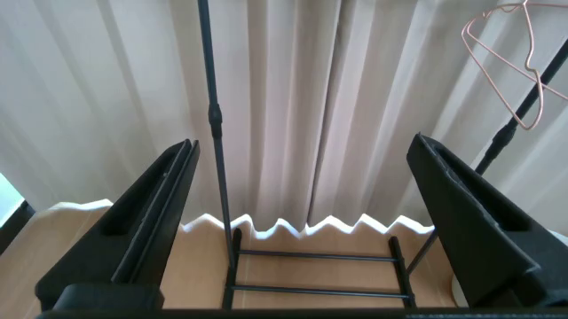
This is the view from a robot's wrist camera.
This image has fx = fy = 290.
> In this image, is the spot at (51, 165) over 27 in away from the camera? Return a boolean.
true
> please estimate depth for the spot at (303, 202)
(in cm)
approx. 132.4 cm
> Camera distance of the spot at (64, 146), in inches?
approx. 48.4 in
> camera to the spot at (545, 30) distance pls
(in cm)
approx. 81.6 cm
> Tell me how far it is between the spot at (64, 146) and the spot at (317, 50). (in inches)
approx. 44.2 in
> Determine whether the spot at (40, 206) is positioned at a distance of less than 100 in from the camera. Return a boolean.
true
